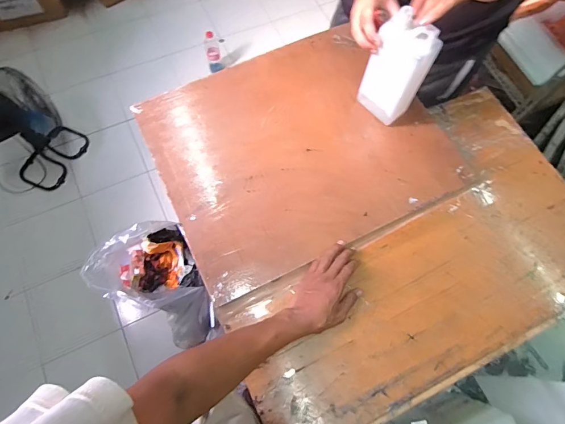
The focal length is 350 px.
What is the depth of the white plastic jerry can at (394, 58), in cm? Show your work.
Endpoints: (433, 25), (379, 121)
Physical size ≈ 20.8 cm
Apparent size = √((433 − 379)² + (121 − 25)²) = 110 px
Distance from the camera = focal length × physical size ÷ apparent size = 350 × 20.8 ÷ 110 = 66.2 cm
